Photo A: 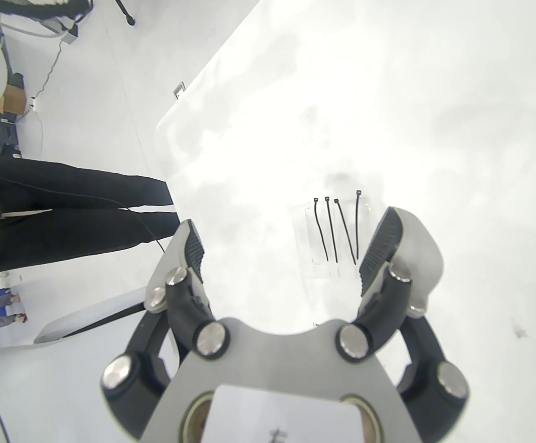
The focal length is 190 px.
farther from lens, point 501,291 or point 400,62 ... point 400,62
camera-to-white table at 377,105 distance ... 9 inches
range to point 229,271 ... 13 inches
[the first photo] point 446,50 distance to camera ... 8 inches
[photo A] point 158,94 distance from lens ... 59 inches
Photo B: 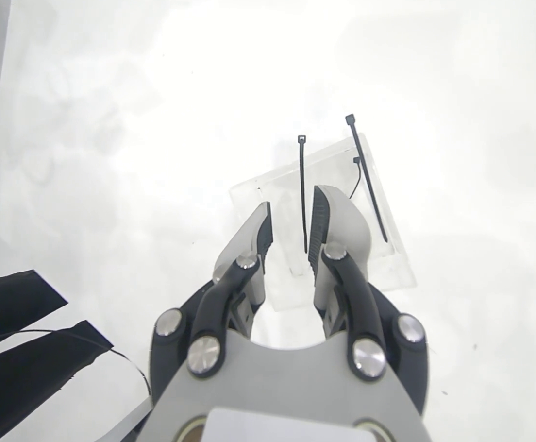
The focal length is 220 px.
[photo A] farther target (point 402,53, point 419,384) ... point 402,53
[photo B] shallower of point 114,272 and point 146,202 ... point 146,202
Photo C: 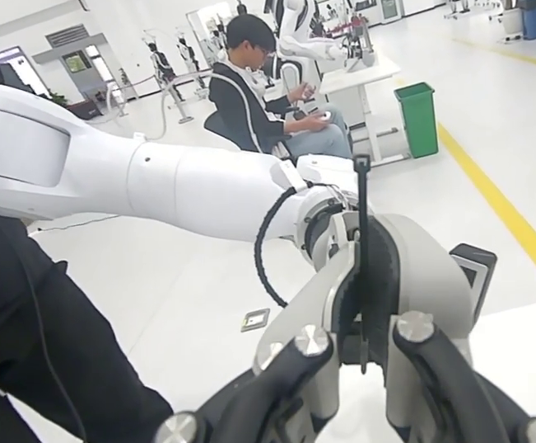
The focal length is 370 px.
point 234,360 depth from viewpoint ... 64 inches
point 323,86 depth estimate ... 106 inches
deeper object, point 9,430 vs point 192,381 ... point 192,381
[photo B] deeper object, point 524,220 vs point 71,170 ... point 71,170
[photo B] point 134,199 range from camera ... 9 inches
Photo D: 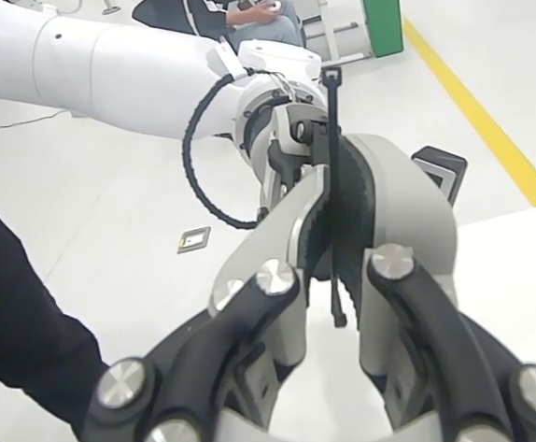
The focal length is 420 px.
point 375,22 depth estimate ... 94 inches
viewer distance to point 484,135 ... 64 inches
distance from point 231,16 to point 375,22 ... 38 inches
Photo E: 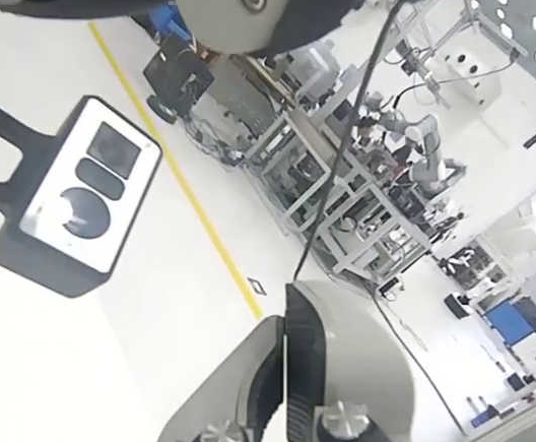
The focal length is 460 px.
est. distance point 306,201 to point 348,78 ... 48 inches
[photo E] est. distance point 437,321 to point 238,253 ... 138 inches
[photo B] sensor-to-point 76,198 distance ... 10 inches
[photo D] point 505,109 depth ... 67 inches
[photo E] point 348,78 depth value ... 174 inches
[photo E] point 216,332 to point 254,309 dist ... 19 inches
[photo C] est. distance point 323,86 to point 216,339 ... 74 inches
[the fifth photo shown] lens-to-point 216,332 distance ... 81 inches
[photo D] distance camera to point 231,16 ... 78 inches
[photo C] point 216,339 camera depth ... 70 inches
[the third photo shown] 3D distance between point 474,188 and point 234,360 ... 62 inches
